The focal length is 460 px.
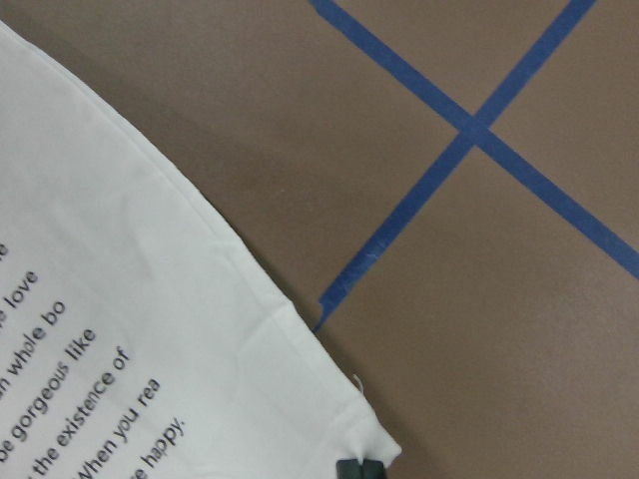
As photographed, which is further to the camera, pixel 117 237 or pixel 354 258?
pixel 354 258

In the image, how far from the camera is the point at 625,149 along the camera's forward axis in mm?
227

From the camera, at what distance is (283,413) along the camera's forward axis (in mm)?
196

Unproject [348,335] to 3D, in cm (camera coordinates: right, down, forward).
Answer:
(1.5, 5.1, 23.9)

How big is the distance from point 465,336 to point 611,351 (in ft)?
0.233

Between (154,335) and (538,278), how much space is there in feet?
0.623

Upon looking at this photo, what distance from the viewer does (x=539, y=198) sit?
0.759 ft

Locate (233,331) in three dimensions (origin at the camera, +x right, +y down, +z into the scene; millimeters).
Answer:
(-39, 42, 206)

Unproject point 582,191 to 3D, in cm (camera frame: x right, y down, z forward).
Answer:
(13.0, -2.3, 22.9)

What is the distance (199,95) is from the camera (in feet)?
0.810

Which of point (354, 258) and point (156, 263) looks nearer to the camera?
point (156, 263)

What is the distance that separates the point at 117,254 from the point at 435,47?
0.617 ft

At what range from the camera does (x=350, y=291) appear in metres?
0.239

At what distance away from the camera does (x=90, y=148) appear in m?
0.219

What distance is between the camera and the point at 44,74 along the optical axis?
0.777 feet

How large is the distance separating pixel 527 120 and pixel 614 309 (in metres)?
0.104

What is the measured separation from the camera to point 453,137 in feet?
0.771

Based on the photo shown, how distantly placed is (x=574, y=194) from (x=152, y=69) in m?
0.229

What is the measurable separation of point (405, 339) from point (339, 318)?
35 millimetres

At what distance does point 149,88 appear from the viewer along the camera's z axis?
0.817 feet
